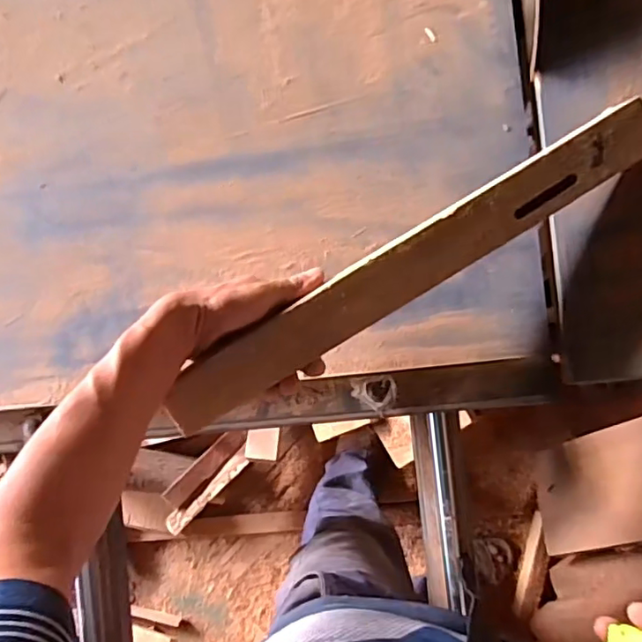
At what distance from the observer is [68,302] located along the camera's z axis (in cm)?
63.3

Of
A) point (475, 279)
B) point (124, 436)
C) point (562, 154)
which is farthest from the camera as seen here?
point (475, 279)

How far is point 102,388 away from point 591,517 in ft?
3.395

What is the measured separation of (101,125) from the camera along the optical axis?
652mm

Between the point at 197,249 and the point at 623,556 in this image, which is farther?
the point at 623,556

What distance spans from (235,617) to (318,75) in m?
1.140

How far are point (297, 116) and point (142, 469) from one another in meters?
0.832

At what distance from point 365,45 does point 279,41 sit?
94 mm

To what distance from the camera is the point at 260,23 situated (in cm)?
65.7

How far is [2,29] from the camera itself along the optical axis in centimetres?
68.7

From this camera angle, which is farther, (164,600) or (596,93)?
(164,600)

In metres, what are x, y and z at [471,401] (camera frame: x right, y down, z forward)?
(0.149, 0.083, 0.576)

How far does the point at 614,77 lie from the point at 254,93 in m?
0.362

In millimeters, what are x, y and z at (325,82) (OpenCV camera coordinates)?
(3, -247, 637)

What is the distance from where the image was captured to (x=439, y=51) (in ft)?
2.033

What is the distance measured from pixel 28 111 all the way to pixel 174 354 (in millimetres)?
396

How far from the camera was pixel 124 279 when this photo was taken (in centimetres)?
62.9

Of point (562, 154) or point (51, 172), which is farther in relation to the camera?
point (51, 172)

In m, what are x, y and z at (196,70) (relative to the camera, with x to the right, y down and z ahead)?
(-0.140, -0.273, 0.660)

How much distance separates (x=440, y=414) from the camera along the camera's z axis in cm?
62.3

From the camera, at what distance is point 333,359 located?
1.961ft

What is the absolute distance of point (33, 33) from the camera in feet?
2.230

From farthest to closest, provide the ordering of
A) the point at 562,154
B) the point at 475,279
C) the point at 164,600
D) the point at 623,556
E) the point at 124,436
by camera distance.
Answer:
the point at 164,600, the point at 623,556, the point at 475,279, the point at 562,154, the point at 124,436
